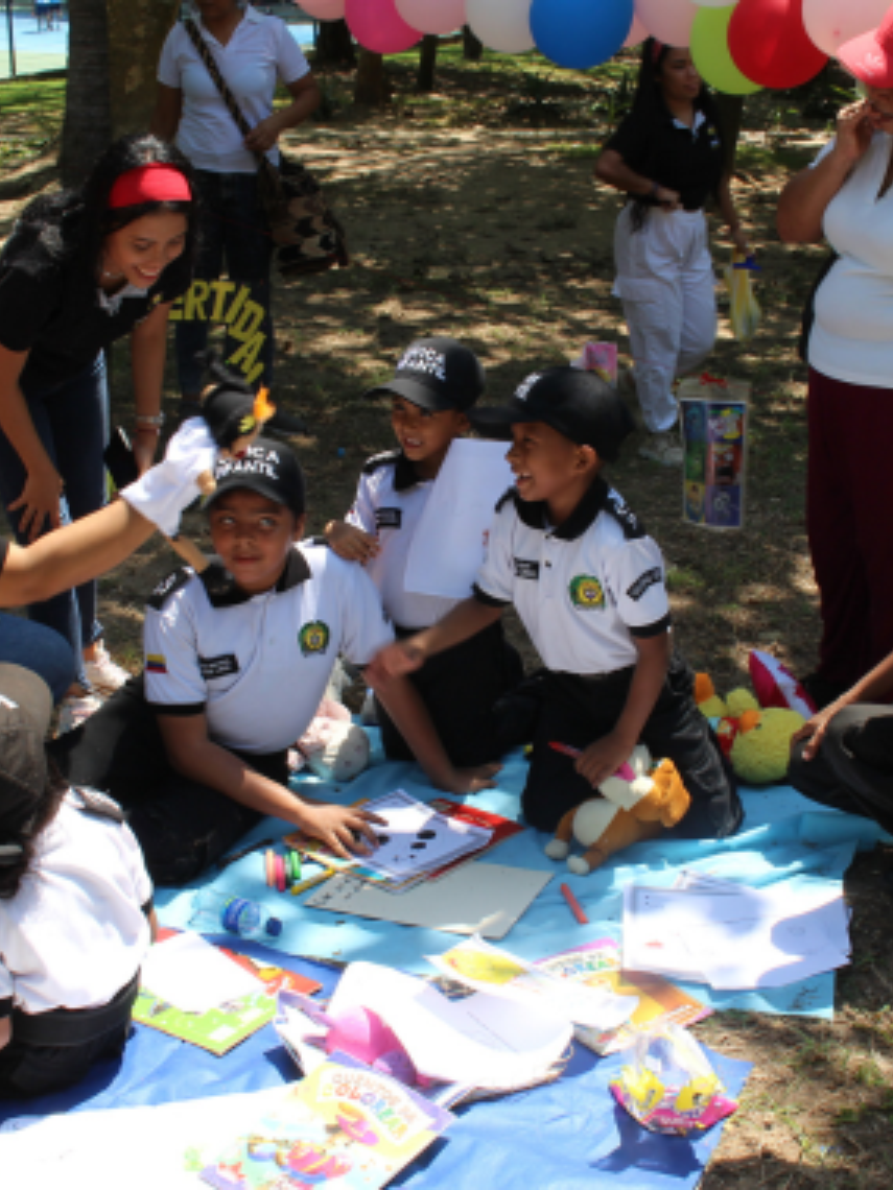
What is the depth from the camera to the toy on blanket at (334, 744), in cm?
395.9
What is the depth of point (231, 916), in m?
3.219
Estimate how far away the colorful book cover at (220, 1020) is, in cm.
289.0
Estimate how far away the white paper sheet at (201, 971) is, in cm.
300.3
